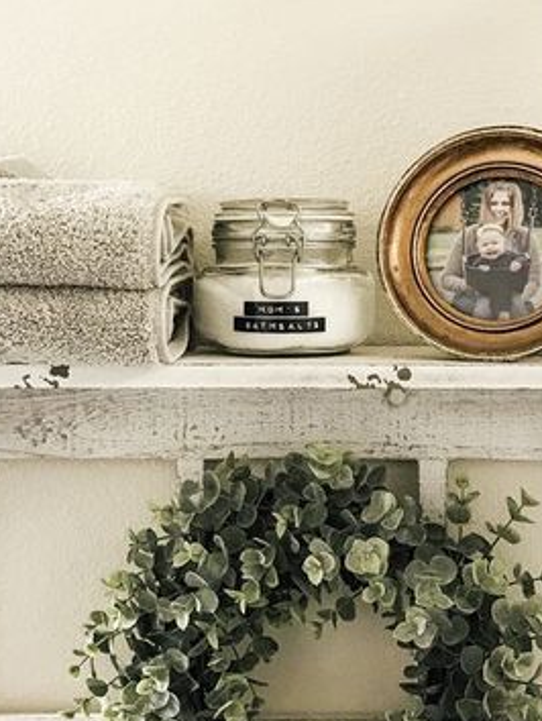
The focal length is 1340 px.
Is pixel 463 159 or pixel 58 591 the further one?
pixel 58 591

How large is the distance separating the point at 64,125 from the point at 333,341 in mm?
312

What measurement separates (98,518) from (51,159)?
0.30 m

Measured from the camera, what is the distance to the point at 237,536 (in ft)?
3.32

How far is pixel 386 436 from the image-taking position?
1.07 metres

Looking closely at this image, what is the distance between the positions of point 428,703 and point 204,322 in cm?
34

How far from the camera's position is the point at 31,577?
1105 millimetres

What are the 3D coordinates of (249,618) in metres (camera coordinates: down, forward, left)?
(0.19, 1.02, 0.02)

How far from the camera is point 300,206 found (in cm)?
97

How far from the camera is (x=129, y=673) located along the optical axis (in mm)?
1030

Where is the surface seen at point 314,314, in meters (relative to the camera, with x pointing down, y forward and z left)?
(-0.03, 0.94, -0.03)

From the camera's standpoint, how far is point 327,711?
1.09 m

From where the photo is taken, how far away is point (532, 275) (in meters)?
0.92

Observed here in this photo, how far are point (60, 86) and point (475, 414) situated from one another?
428mm

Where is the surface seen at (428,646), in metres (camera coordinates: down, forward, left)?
(0.21, 1.00, -0.12)

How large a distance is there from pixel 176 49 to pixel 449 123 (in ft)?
0.75

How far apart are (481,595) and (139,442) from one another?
0.29 m

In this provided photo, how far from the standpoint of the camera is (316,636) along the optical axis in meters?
1.06

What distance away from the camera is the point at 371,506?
100 centimetres

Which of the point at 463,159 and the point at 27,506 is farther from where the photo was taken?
the point at 27,506
